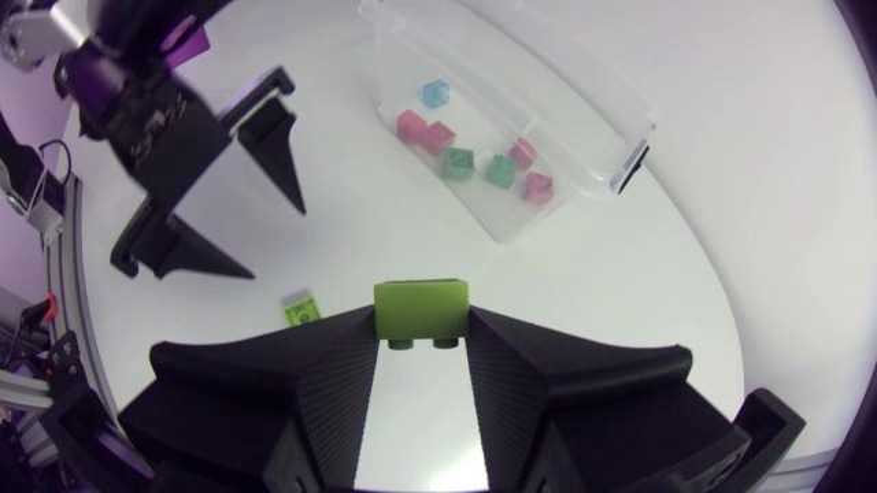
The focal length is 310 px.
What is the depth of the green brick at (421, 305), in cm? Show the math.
Real size ≈ 1.9 cm
Endpoints: (421, 281), (423, 339)
Size in pixels = √((423 - 421)² + (339 - 281)²) = 58 px
Depth = focal length × real size / size in pixels = 310 × 1.9 / 58 = 10.2 cm
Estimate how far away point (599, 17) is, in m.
0.391
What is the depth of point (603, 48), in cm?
42.7
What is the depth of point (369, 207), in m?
0.336
